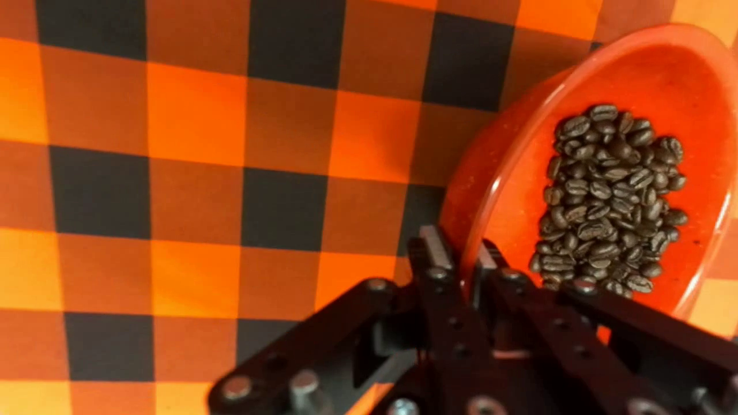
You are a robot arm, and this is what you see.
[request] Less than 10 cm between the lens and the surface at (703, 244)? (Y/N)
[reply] N
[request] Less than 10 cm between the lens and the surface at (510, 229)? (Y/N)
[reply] N
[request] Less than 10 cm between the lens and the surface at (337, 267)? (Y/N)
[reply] N
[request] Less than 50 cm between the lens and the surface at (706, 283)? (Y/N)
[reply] Y
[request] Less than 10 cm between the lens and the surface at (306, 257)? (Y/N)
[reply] N
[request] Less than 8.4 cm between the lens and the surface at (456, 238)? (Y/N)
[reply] N
